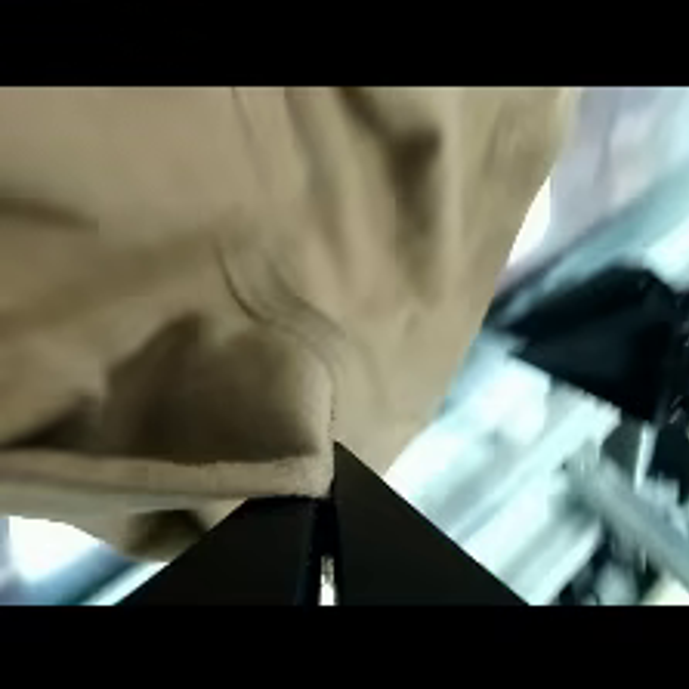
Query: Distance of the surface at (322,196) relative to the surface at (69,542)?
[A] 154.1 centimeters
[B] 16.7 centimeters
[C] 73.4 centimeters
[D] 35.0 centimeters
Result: [B]
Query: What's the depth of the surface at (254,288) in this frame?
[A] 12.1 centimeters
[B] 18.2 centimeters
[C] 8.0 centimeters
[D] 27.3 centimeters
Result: [D]
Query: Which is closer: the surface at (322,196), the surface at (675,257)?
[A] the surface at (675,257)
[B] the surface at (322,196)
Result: [B]
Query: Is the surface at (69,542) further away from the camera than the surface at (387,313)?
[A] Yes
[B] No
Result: [B]
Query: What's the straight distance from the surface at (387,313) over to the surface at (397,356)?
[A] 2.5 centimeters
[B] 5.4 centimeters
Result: [A]
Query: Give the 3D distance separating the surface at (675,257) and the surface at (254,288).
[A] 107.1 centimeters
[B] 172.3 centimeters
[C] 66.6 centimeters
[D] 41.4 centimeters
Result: [D]
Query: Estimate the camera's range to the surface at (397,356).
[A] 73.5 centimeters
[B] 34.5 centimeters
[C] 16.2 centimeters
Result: [B]
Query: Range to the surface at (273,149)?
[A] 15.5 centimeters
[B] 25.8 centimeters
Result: [B]
